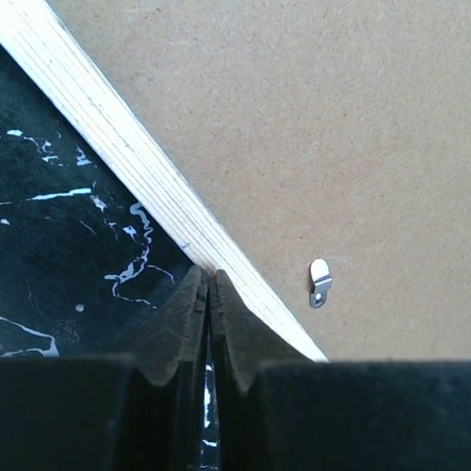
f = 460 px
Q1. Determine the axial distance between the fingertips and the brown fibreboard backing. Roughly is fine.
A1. To be level with the brown fibreboard backing, the gripper must still advance 6 centimetres.

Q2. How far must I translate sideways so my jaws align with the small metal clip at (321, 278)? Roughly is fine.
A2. The side-to-side move that centers the gripper on the small metal clip at (321, 278) is 4 centimetres to the right.

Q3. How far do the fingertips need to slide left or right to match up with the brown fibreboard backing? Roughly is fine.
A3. Seen from the wrist camera, the brown fibreboard backing is offset from the fingertips by 7 centimetres to the right.

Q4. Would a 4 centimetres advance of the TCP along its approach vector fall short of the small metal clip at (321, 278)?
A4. No

